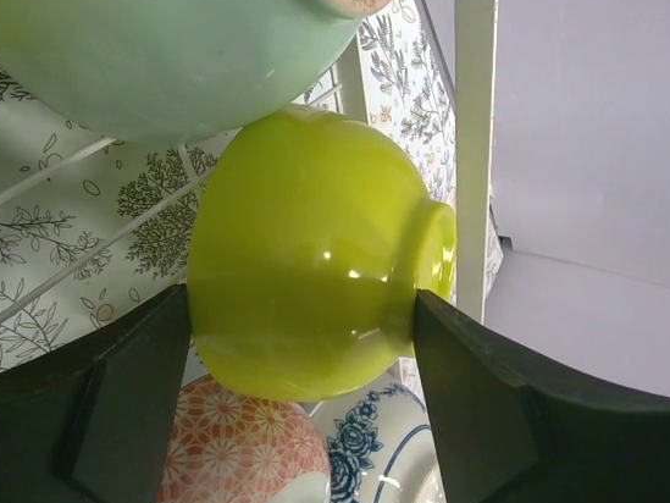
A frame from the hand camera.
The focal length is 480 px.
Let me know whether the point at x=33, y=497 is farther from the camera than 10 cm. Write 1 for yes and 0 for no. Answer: 0
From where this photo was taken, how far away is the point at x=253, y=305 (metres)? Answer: Approximately 0.131 m
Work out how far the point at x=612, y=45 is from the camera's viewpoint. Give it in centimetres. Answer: Approximately 34.1 cm
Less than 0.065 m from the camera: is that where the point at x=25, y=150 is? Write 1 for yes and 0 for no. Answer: 0
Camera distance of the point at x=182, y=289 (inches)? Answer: Approximately 5.6 in
